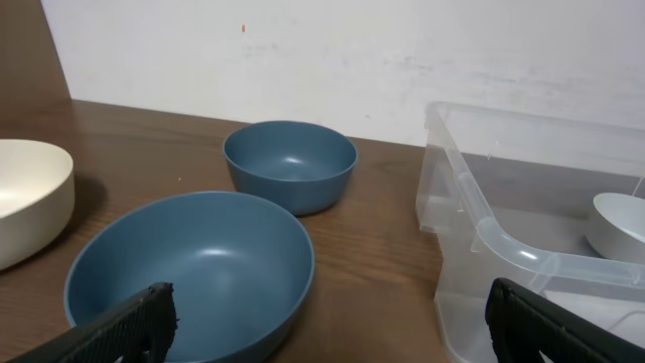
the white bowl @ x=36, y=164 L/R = left
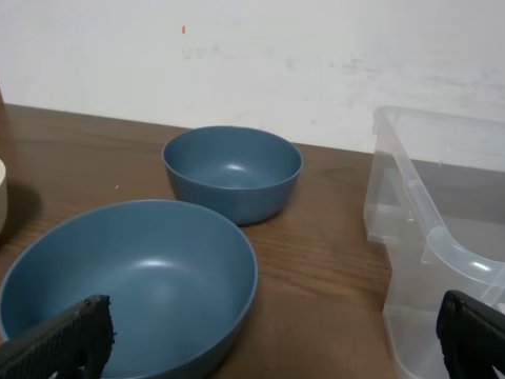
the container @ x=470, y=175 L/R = right
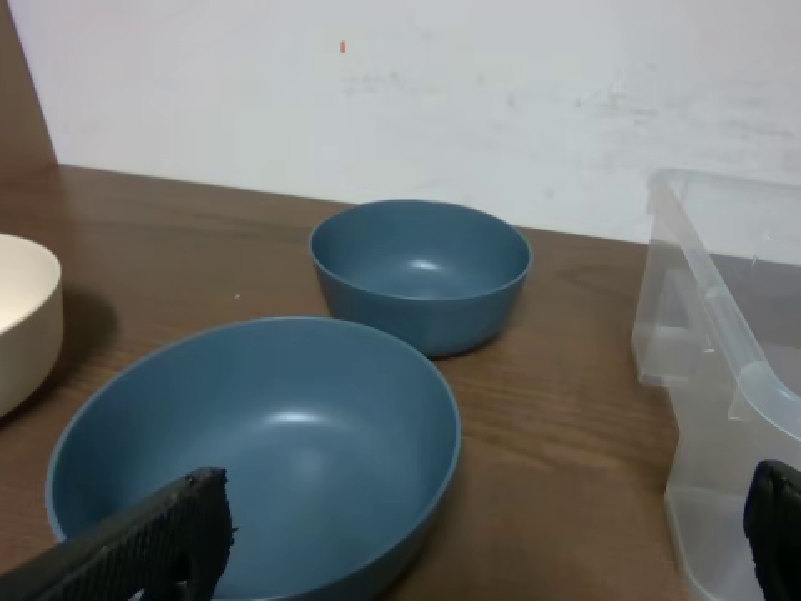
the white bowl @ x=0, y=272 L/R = left
